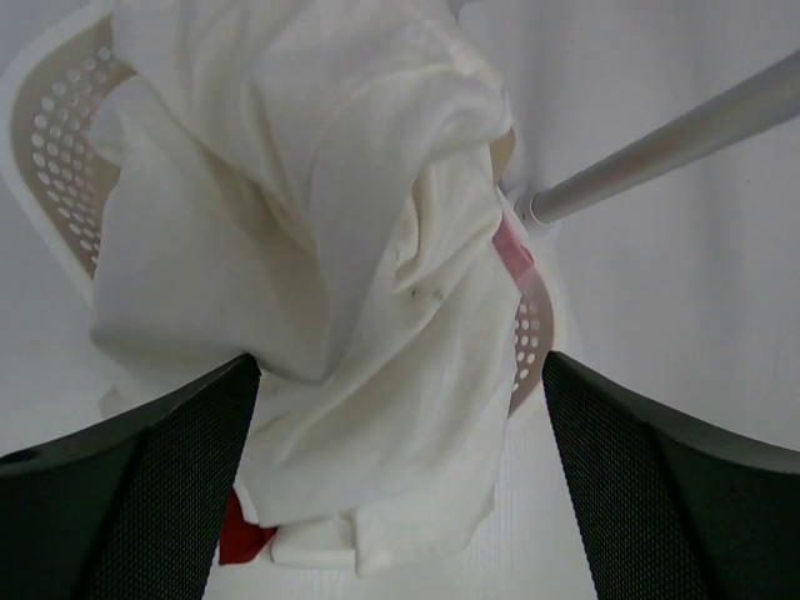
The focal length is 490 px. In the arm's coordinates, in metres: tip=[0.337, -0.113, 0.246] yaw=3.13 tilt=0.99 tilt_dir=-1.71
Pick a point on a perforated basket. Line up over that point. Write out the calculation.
Perforated basket: pixel (54, 88)
Where the gripper would land: (377, 359)
Gap right in the picture ~ -0.181 m
Gap up in the picture ~ 0.162 m
Picture right, in the arm's axes = (cos(yaw), sin(yaw)) = (cos(3.13), sin(3.13)) = (-1.000, 0.012)
Picture up, in the arm's axes = (-sin(yaw), cos(yaw)) = (-0.012, -1.000)
Move = gap right * picture right + gap up * picture up = -0.181 * (-1.000, 0.012) + 0.162 * (-0.012, -1.000) = (0.179, -0.164) m
Target = tip + move = (0.337, -0.113) + (0.179, -0.164) = (0.516, -0.277) m
Distance to move = sqrt(0.179**2 + (-0.164)**2) = 0.243 m
Lined up already (within 0.02 m)? 0.243 >= 0.02, so no
